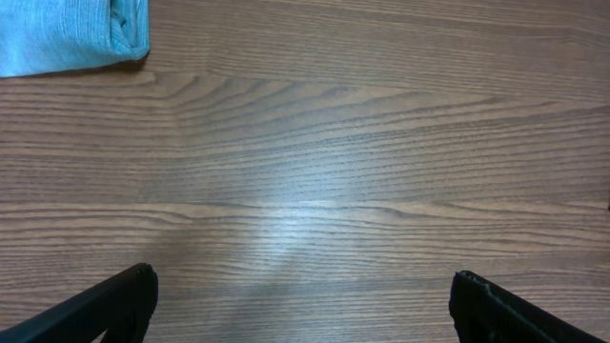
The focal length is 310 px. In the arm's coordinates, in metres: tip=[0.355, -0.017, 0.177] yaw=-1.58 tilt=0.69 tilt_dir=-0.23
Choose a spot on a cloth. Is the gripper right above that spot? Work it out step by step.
Cloth: at (62, 34)
Spot straight below the gripper: (267, 253)
Gap right in the image: about -0.163 m
Gap up in the image: about 0.162 m
Image right, in the arm's axes = (cos(yaw), sin(yaw)) = (cos(-1.58), sin(-1.58)) = (-0.009, -1.000)
Image up, in the arm's axes = (-sin(yaw), cos(yaw)) = (1.000, -0.009)
Move = gap right * image right + gap up * image up = -0.163 * (-0.009, -1.000) + 0.162 * (1.000, -0.009) = (0.163, 0.162) m
New position = tip + move = (0.355, -0.017) + (0.163, 0.162) = (0.518, 0.145) m
Length of the move = sqrt(0.163^2 + 0.162^2) = 0.230 m
Lined up (within 0.02 m)? 0.230 >= 0.02, so no
